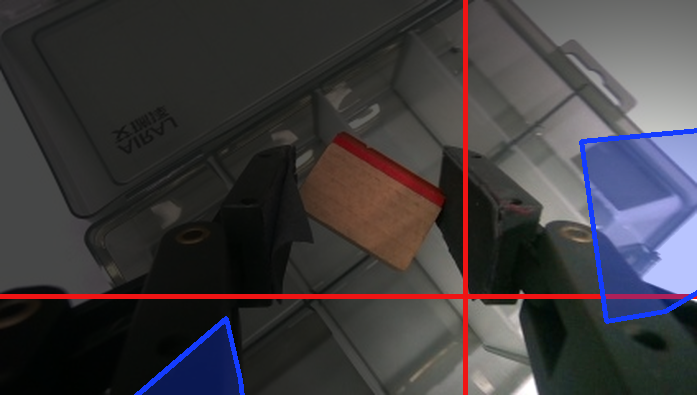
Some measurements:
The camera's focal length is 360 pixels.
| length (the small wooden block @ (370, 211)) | 3.2 cm |
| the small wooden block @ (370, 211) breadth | 2.2 cm |
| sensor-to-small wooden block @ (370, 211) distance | 8.8 cm |
